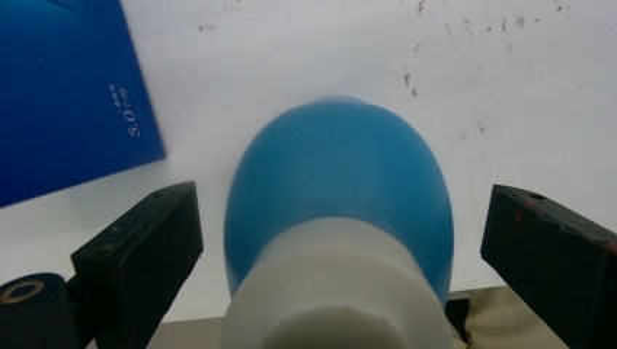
(1) What's the camera depth reading for point 67,34, in centimeters?
Solution: 16.3
(2) When you look at this picture and think about how far things are from the camera, which would you say is nearer, point 462,192 or point 96,313?
Solution: point 96,313
(3) Tell me how far it is between point 96,313 and point 67,34. Use centimeters.
Solution: 16.6
(4) what is distance of point 312,32 to the camera
Use centimeters.
Solution: 20.9
